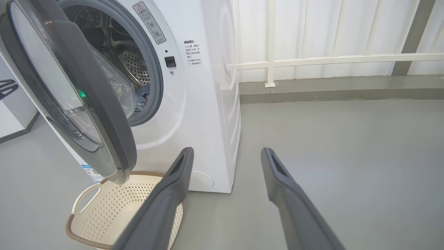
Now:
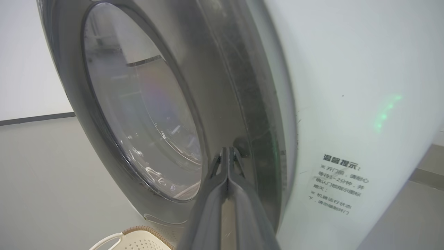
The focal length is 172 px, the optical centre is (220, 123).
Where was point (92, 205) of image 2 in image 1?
[76, 187]
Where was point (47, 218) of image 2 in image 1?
[37, 211]
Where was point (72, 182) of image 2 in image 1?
[46, 182]
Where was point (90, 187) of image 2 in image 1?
[67, 179]
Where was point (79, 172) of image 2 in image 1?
[49, 174]
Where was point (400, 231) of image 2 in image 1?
[301, 121]
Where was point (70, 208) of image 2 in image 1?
[56, 196]
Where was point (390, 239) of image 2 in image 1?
[296, 126]
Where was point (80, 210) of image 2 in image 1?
[67, 194]
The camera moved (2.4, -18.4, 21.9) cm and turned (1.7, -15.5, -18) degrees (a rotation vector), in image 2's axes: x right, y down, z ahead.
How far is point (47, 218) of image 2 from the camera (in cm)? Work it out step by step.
Same point in image 1: (37, 211)
Lens distortion: too large to triangulate
Estimated depth ~ 57.8 cm
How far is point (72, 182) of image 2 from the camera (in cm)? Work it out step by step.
Same point in image 1: (46, 182)
Lens distortion: too large to triangulate
Estimated depth ~ 72.8 cm
